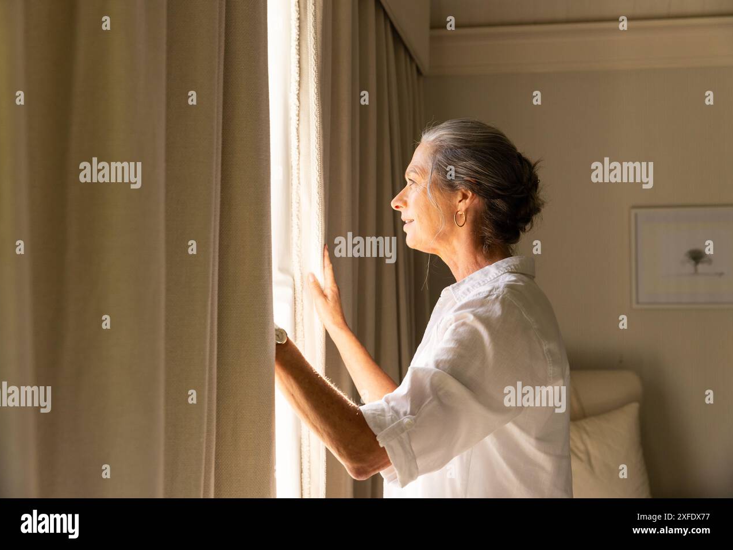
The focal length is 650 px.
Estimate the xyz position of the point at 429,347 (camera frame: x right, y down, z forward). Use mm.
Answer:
(118, 137, 1222)

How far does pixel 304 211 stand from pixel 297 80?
0.32 metres

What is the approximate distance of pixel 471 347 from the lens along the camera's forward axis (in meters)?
1.00

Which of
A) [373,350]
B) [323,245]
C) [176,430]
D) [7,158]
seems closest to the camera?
[7,158]

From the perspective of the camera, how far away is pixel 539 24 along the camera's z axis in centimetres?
308

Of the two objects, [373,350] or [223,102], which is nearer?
[223,102]

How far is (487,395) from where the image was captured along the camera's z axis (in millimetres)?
991

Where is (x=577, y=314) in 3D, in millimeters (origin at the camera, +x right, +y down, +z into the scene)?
(991, 184, 3074)

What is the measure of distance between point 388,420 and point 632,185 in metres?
2.53

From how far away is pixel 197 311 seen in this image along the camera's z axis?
942 mm

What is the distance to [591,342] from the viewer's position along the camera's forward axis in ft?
10.0

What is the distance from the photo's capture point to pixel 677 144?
3.04 m

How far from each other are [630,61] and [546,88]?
0.40m

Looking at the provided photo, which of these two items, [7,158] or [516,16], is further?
[516,16]

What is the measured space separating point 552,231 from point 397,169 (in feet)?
3.37

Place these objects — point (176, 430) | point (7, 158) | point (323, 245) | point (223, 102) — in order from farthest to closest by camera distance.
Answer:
point (323, 245) > point (223, 102) > point (176, 430) > point (7, 158)

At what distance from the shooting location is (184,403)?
3.03 feet

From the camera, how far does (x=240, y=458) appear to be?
107 centimetres

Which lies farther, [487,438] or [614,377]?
[614,377]

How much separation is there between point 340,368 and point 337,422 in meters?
0.79

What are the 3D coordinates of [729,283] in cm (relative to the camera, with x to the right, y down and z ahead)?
(165, 4, 296)

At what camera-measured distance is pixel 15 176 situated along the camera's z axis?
675mm

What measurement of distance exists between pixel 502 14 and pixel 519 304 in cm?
243
